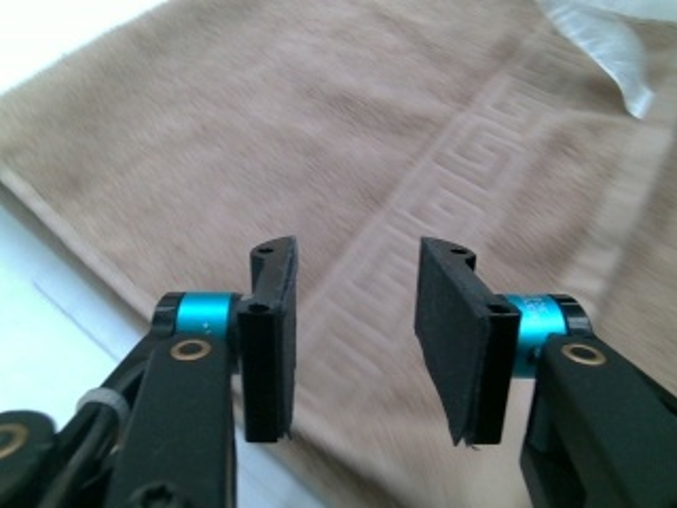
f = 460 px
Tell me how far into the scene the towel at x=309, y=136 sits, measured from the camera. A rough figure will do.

25 cm

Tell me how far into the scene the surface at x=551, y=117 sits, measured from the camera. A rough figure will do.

27 cm

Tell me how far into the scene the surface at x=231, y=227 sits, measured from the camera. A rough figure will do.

21 cm

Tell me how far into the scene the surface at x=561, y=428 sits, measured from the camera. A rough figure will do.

7 cm

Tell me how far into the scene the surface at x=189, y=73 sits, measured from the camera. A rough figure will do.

26 cm

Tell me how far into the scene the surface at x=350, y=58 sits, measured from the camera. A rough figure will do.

29 cm

